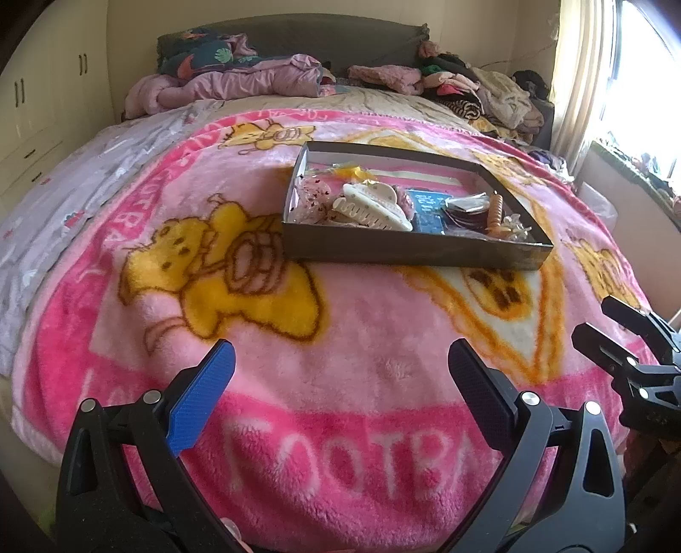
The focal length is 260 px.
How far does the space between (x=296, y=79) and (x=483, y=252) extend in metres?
1.19

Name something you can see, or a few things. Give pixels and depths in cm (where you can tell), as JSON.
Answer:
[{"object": "pink blanket", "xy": [362, 340], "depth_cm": 18.7}, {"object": "blue card", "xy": [430, 209]}, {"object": "curtain", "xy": [583, 77]}]

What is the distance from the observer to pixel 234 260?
0.745 feet

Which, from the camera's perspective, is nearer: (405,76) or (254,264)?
(254,264)

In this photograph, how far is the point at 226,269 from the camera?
0.21 meters

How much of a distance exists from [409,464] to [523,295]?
0.21 m

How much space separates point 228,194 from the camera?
0.987 feet

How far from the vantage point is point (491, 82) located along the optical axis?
127.2 centimetres

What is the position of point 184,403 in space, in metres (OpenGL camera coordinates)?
(-0.048, -0.041, -0.063)

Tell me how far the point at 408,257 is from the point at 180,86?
1507 mm

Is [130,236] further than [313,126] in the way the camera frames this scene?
No

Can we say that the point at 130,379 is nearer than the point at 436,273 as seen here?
Yes

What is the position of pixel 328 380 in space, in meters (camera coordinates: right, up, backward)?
(-0.008, -0.073, -0.166)

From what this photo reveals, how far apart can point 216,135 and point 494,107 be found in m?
1.72

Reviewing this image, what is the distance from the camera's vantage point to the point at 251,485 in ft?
0.36

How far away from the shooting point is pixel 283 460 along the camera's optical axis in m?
0.12

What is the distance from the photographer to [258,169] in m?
0.36

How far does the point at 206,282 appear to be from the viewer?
201mm
